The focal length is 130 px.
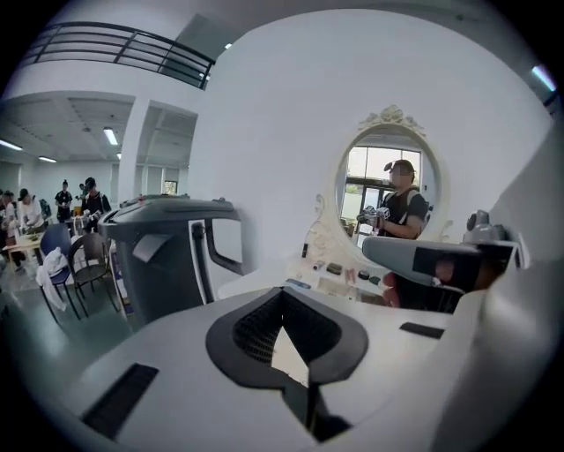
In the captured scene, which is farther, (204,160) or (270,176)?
(204,160)

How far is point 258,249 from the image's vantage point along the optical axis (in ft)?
2.918

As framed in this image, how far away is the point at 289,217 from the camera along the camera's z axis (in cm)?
72.4

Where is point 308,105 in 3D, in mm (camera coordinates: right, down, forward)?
(150, -658, 583)

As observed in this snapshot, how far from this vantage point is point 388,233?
0.487 m

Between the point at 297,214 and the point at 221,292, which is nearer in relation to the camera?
the point at 221,292

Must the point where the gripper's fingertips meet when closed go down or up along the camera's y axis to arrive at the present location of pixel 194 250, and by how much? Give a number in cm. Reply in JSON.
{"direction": "down", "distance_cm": 5.8}

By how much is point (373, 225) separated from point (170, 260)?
2.841ft

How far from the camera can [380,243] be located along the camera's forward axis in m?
0.101

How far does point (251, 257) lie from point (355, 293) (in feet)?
2.308

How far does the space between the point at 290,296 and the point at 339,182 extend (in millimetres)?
609

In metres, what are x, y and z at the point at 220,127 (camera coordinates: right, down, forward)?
(-0.612, -0.975, 1.094)

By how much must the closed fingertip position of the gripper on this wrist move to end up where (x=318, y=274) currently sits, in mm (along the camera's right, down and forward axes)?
(149, 162, 424)

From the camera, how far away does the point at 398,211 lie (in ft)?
1.510

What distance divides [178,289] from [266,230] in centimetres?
56.6

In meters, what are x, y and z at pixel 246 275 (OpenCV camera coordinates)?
(-0.164, 0.238, 0.581)

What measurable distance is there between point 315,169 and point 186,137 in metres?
3.159

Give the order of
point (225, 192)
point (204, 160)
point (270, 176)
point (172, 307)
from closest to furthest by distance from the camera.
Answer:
point (172, 307)
point (270, 176)
point (225, 192)
point (204, 160)

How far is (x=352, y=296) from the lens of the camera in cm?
47.9

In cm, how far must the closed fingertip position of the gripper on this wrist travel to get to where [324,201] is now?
54.8

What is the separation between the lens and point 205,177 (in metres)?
1.306

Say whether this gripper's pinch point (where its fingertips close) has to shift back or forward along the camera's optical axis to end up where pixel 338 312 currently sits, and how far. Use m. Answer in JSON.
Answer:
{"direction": "back", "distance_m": 0.042}

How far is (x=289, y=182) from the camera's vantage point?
0.703 meters

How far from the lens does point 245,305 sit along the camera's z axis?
0.247ft

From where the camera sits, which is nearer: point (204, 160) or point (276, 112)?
point (276, 112)

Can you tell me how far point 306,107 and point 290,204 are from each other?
0.564 m

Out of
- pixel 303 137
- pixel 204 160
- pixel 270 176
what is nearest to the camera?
pixel 303 137
